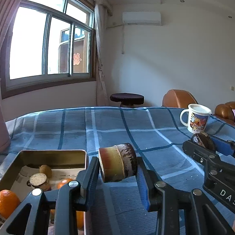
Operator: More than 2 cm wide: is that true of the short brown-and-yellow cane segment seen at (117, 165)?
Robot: yes
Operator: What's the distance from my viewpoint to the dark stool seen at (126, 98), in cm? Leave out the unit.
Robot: 209.4
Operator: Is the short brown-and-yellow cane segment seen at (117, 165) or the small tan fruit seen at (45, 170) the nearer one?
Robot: short brown-and-yellow cane segment
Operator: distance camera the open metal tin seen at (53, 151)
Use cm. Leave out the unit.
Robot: 21.9
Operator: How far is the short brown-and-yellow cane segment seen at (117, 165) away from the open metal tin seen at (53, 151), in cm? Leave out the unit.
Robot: 17.1
